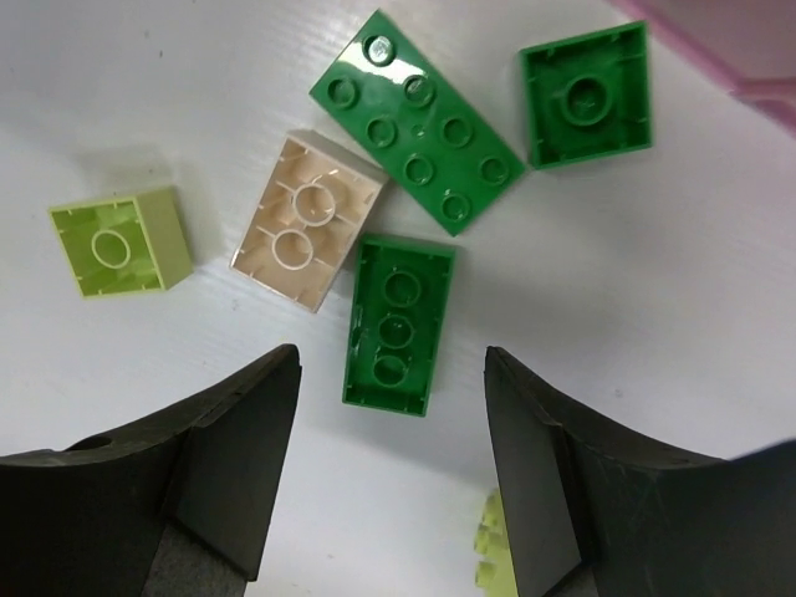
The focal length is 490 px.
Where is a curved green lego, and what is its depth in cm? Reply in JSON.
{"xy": [388, 96], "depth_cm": 14.4}
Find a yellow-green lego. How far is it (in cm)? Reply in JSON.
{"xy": [122, 243], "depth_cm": 15.9}
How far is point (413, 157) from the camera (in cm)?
14.6
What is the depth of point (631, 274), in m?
0.166
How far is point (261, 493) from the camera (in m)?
0.112
